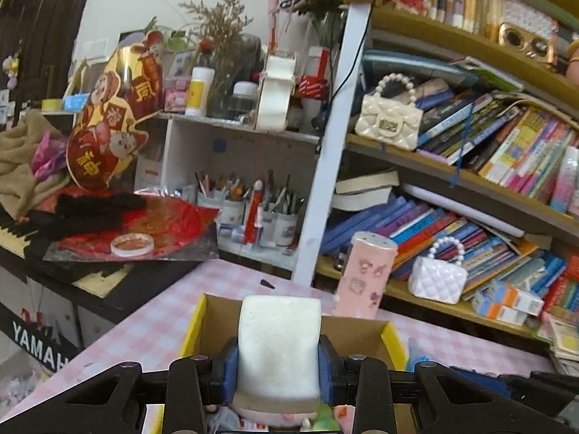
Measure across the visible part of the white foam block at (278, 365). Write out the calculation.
Actual size ~ 4.9 cm
Opposite edges: (275, 413), (283, 296)
Apparent size = sqrt((283 - 275)**2 + (413 - 296)**2) = 117 px
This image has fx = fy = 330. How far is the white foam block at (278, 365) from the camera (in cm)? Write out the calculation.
Distance = focal length * actual size / apparent size = 330 * 4.9 / 117 = 13.8 cm
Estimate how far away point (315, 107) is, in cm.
67.7
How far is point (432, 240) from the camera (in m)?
0.65
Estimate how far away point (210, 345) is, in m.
0.39
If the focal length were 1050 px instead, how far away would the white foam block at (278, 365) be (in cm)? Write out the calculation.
Distance = focal length * actual size / apparent size = 1050 * 4.9 / 117 = 44.0 cm
